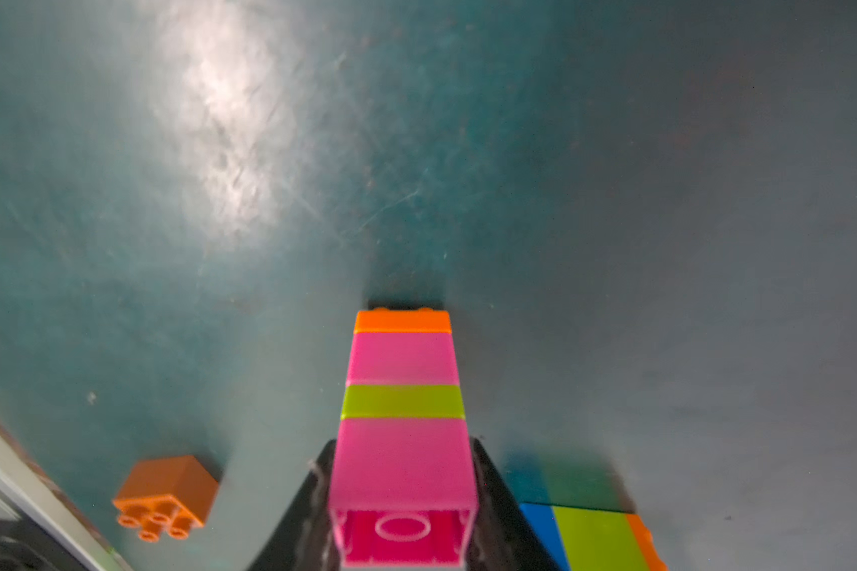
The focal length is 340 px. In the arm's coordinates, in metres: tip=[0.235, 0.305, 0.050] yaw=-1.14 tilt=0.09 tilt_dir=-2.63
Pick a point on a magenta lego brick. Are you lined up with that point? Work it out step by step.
Magenta lego brick: pixel (391, 358)
Where the gripper would land: (398, 459)
Gap right in the image ≈ -0.002 m
Gap up in the image ≈ 0.020 m
Image right, in the arm's axes = (cos(yaw), sin(yaw)) = (cos(-1.14), sin(-1.14)) = (0.418, -0.909)
Image up, in the arm's axes = (-sin(yaw), cos(yaw)) = (0.909, 0.418)
Move = gap right × image right + gap up × image up = -0.002 × (0.418, -0.909) + 0.020 × (0.909, 0.418) = (0.017, 0.010) m
New position = tip + move = (0.235, 0.305) + (0.017, 0.010) = (0.252, 0.315) m
Distance to move = √(0.017² + 0.010²) = 0.01972 m
Lined up (within 0.02 m)? 0.01972 < 0.02, so yes
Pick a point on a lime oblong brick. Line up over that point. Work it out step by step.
Lime oblong brick: pixel (371, 400)
Where the gripper would land: (398, 459)
Gap right in the image ≈ -0.006 m
Gap up in the image ≈ 0.019 m
Image right, in the arm's axes = (cos(yaw), sin(yaw)) = (cos(-1.14), sin(-1.14)) = (0.418, -0.909)
Image up, in the arm's axes = (-sin(yaw), cos(yaw)) = (0.909, 0.418)
Move = gap right × image right + gap up × image up = -0.006 × (0.418, -0.909) + 0.019 × (0.909, 0.418) = (0.015, 0.013) m
New position = tip + move = (0.235, 0.305) + (0.015, 0.013) = (0.250, 0.318) m
Distance to move = √(0.015² + 0.013²) = 0.01985 m
Lined up before moving (within 0.02 m)? 0.01985 < 0.02, so yes
